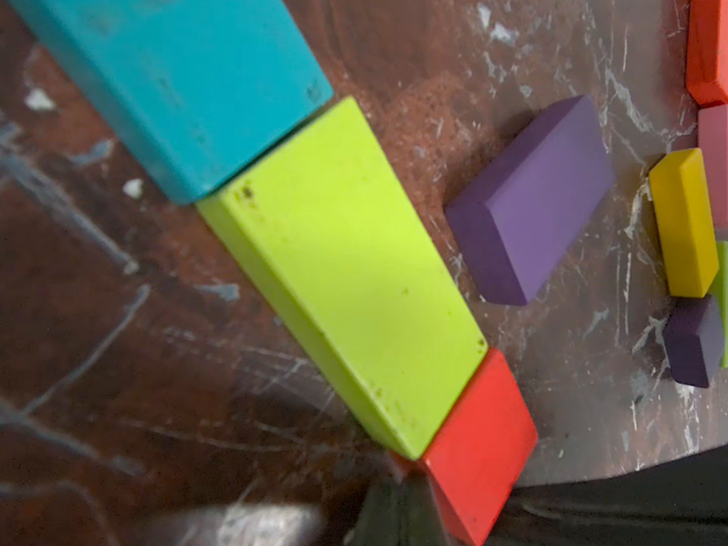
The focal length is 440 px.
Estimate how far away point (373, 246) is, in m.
0.080
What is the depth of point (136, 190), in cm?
6.9
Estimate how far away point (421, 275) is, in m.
0.087
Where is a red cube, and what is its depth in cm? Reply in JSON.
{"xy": [476, 455], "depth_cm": 9.6}
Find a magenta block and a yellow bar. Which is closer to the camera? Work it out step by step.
Magenta block: pixel (519, 214), depth: about 10.9 cm
Yellow bar: pixel (314, 220), depth: about 7.2 cm
Depths: 7.2 < 10.9
Closer: yellow bar
